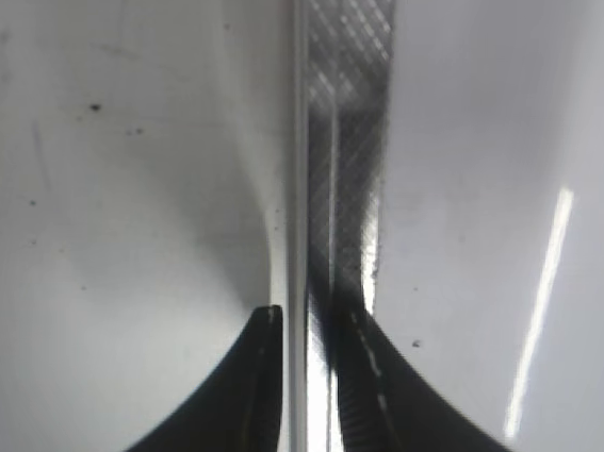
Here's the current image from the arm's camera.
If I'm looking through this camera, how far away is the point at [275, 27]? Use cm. 9.4 centimetres.
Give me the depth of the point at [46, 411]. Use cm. Close to 13.4 centimetres.
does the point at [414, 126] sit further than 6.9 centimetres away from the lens Yes
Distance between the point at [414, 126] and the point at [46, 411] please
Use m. Just about 0.114 metres.
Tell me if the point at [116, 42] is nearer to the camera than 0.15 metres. Yes
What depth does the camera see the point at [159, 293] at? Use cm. Approximately 12.4 centimetres.
